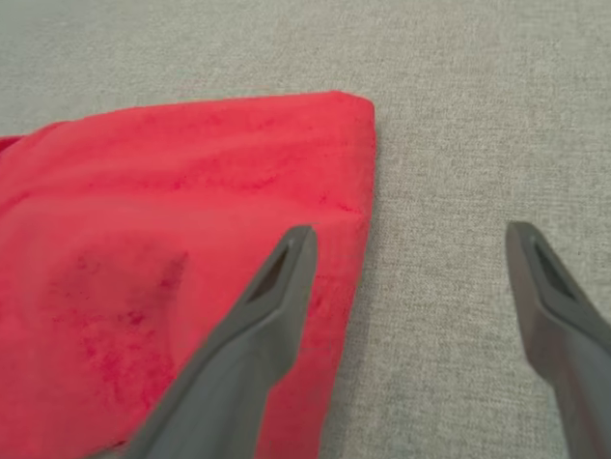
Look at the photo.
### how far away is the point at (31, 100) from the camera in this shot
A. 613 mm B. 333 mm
B. 333 mm

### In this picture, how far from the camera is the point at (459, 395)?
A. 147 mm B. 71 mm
A. 147 mm

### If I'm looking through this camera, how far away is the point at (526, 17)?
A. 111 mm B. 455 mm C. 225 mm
C. 225 mm

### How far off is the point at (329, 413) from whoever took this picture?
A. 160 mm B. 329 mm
A. 160 mm

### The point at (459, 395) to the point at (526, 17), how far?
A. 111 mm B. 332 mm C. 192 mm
C. 192 mm

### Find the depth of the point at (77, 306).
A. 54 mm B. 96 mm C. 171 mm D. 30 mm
C. 171 mm

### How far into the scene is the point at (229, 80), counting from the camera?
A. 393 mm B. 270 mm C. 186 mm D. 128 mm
B. 270 mm

